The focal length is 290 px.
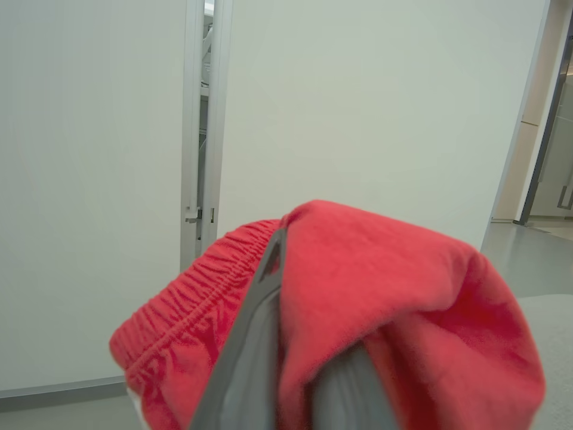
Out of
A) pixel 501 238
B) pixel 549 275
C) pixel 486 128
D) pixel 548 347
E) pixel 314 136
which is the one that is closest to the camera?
pixel 548 347

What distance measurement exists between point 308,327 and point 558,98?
4220 millimetres

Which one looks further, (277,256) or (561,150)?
(561,150)

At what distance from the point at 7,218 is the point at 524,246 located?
133.91 inches

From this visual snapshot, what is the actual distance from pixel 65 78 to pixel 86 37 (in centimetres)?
8.3

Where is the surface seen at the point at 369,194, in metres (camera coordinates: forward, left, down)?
(0.810, -0.230, -0.054)

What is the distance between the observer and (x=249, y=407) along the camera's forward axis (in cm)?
5.2

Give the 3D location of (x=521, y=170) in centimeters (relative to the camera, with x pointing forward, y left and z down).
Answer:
(314.7, -256.9, -48.5)

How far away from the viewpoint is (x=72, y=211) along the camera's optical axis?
57.1 centimetres

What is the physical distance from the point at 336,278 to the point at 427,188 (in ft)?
2.970

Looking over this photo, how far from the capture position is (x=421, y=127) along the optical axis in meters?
0.808

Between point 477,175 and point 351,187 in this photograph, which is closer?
point 351,187

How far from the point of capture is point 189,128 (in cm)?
61.1

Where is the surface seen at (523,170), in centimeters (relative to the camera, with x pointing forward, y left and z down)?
(315.3, -259.4, -48.6)

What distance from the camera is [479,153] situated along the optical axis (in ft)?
2.993

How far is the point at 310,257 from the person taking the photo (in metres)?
0.082

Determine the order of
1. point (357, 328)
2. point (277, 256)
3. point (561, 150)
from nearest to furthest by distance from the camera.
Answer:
point (357, 328) < point (277, 256) < point (561, 150)

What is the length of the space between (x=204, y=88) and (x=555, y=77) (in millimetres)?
3933

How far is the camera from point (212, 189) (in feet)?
2.165

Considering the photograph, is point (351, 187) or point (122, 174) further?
point (351, 187)

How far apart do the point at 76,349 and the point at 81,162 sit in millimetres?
422

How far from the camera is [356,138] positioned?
0.749 metres

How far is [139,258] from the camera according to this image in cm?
64.2
